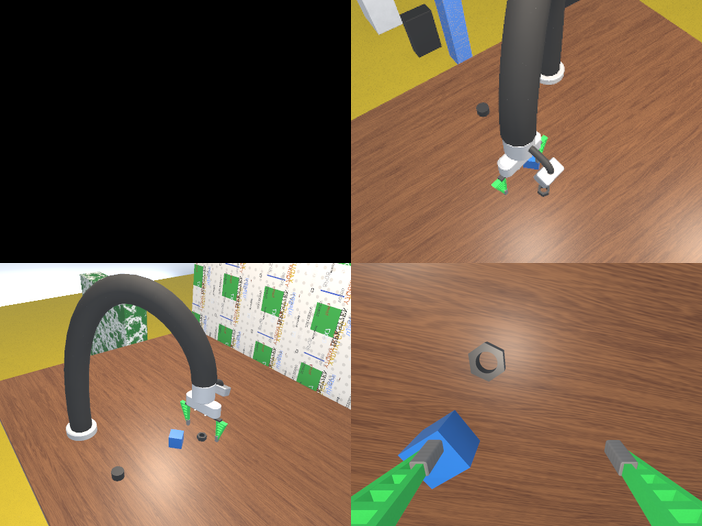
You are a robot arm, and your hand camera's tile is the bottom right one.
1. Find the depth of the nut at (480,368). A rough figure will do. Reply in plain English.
Seen from the camera, the nut at (480,368) lies at a depth of 0.15 metres.
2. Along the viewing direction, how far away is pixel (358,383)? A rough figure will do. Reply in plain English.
In camera coordinates, pixel (358,383) has a depth of 0.16 metres.
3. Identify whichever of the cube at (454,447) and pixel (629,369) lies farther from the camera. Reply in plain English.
Comparing pixel (629,369) and the cube at (454,447), the more distant object is pixel (629,369).
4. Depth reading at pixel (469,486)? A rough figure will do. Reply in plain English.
Pixel (469,486) lies at roughly 0.20 metres from the camera.
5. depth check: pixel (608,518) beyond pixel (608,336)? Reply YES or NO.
YES.
